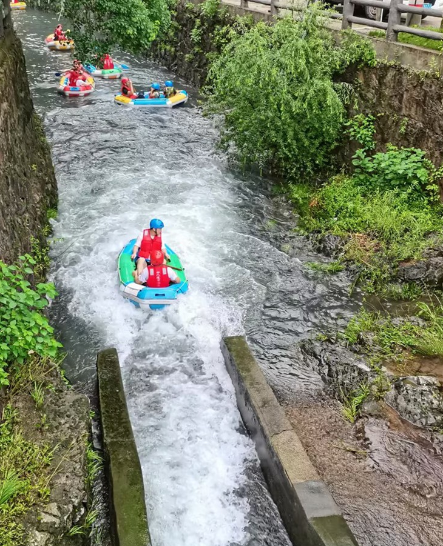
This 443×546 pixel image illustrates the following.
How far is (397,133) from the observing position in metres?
10.8

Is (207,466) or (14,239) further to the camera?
(14,239)

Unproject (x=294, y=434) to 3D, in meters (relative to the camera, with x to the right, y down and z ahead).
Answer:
(0.74, 1.66, 6.00)

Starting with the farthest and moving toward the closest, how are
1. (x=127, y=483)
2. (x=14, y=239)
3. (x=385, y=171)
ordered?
(x=385, y=171) → (x=14, y=239) → (x=127, y=483)

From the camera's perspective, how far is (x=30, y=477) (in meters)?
4.89

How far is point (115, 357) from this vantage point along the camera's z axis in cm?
706

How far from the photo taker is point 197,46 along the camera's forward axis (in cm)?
1952

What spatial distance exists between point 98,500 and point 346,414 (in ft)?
9.80

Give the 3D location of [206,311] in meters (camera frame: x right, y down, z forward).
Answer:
(-0.22, 0.57, 8.68)

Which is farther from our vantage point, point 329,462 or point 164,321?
point 164,321

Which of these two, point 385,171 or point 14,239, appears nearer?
point 14,239

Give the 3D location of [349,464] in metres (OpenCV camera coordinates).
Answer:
(1.34, 2.01, 6.17)

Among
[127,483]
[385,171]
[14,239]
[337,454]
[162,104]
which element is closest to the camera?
[127,483]

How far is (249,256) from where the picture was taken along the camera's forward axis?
10.3 m

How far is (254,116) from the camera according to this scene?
38.2ft

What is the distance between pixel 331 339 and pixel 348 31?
6.65m

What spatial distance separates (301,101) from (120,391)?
6842mm

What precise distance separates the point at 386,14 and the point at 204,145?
500 centimetres

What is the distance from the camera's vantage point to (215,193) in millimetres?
12502

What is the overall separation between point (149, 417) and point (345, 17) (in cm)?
914

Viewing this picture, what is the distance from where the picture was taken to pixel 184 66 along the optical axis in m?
20.8

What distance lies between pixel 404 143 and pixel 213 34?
30.8 feet

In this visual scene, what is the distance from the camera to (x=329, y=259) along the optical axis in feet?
32.6
